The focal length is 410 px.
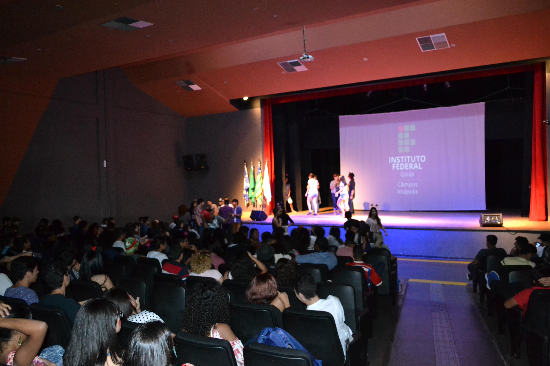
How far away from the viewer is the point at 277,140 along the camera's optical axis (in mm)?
13516

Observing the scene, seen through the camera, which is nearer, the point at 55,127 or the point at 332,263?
the point at 332,263

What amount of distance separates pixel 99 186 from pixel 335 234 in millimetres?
7336

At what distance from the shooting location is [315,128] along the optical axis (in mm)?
13727

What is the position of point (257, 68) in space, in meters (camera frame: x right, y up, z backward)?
(-0.44, 2.88, -10.18)

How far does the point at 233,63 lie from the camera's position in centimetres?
1002

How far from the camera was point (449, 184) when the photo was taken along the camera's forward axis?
39.1 feet

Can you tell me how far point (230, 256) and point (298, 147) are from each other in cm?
908

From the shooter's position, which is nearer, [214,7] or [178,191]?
[214,7]

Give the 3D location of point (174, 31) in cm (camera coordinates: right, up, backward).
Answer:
(-160, 244, -652)

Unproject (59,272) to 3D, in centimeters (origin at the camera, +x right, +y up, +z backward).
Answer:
(-163, -68, -307)

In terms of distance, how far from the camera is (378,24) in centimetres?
812

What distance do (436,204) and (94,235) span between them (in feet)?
30.7

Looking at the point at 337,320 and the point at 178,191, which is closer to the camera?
the point at 337,320

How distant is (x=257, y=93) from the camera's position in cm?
1170

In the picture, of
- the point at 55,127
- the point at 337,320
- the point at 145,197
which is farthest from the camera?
the point at 145,197

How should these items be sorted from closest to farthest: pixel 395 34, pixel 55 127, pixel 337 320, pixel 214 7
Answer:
1. pixel 337 320
2. pixel 214 7
3. pixel 395 34
4. pixel 55 127

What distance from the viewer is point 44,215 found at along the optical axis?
9883 millimetres

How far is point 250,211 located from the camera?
13.3 metres

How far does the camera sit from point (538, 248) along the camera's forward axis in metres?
6.09

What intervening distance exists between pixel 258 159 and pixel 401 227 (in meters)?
5.25

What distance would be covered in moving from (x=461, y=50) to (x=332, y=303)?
24.9 ft

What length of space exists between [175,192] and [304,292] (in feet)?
37.1
